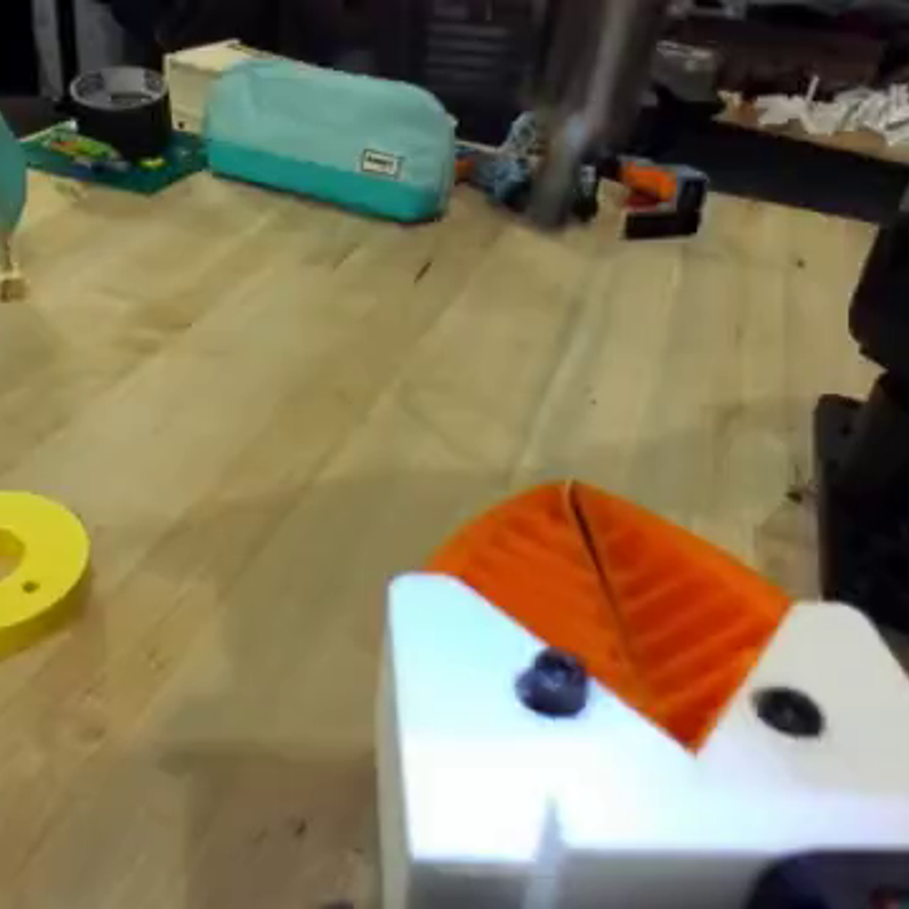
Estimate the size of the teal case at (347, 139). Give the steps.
Real size ~ 21.9 cm
Opposite edges: (208, 108), (452, 163)
Size in pixels = sqrt((452 - 208)**2 + (163 - 108)**2) = 250 px
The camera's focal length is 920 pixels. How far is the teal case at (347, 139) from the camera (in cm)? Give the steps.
Distance from the camera = focal length * real size / size in pixels = 920 * 21.9 / 250 = 80.6 cm
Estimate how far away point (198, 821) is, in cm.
31.0
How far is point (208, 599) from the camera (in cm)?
39.5
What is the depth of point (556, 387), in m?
0.57
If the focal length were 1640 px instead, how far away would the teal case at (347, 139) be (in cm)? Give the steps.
Distance from the camera = focal length * real size / size in pixels = 1640 * 21.9 / 250 = 143.7 cm
